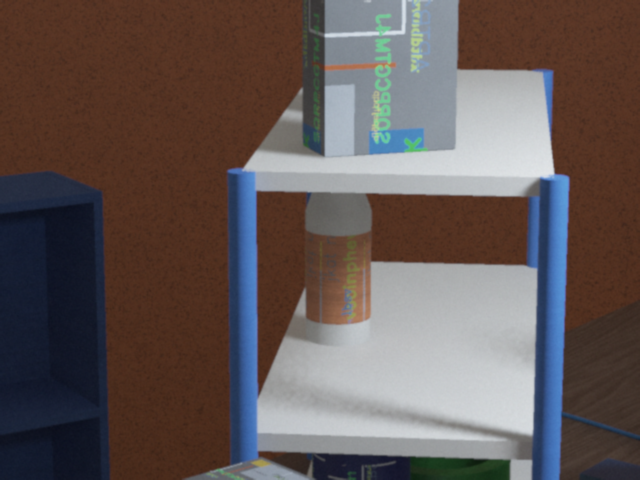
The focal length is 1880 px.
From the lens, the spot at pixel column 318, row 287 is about 1.3 metres away.
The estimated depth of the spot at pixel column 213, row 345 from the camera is 3.9 metres.
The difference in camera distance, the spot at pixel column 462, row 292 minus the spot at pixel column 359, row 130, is 0.3 metres.
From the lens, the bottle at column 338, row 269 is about 1.2 metres away.
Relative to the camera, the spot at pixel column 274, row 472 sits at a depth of 1.0 metres.
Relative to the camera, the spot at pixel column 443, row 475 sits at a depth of 1.3 metres.
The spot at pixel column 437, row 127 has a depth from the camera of 1.1 metres.
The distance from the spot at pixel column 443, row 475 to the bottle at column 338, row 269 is 0.2 metres.
